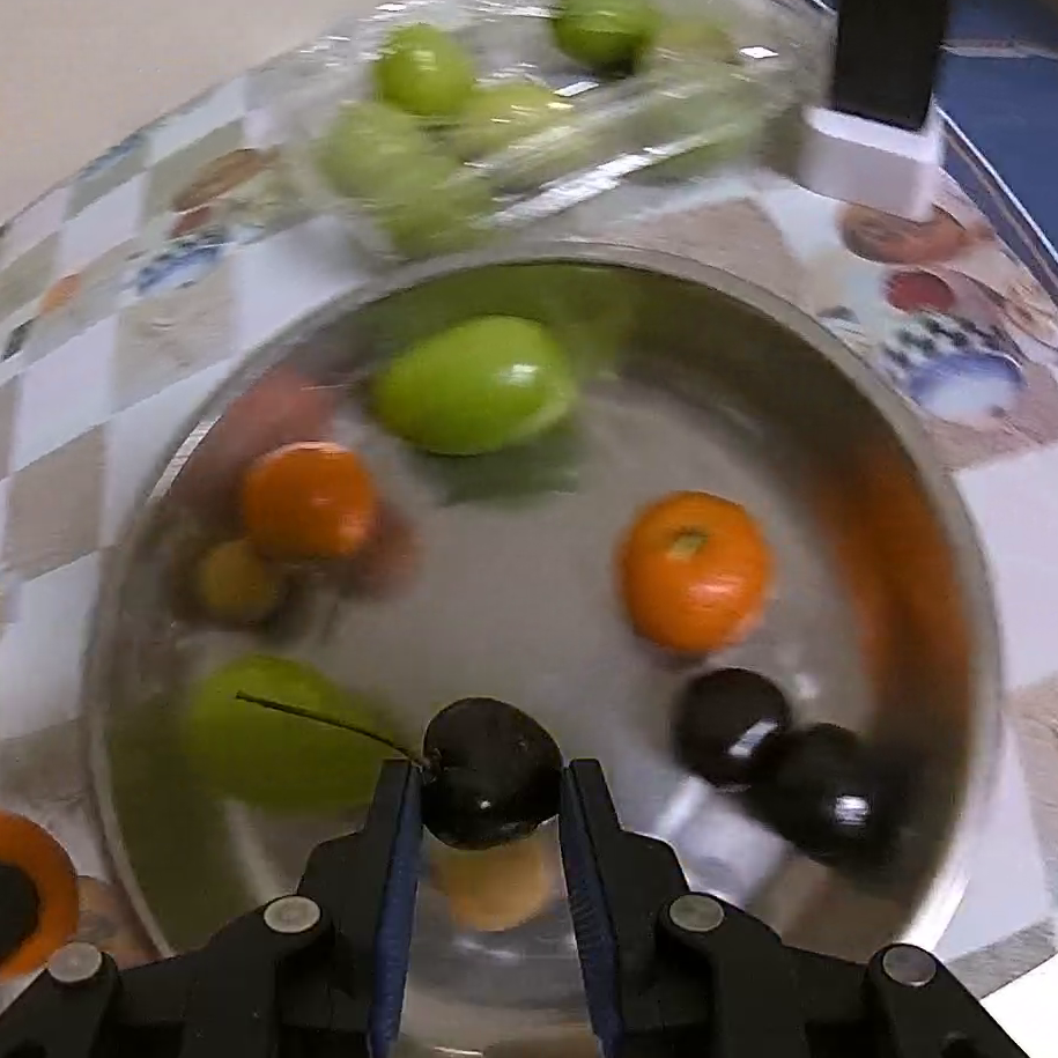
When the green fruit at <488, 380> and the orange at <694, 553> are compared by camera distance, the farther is the green fruit.
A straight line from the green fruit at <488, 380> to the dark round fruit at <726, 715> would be 4 in long.
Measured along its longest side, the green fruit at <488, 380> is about 2 in.
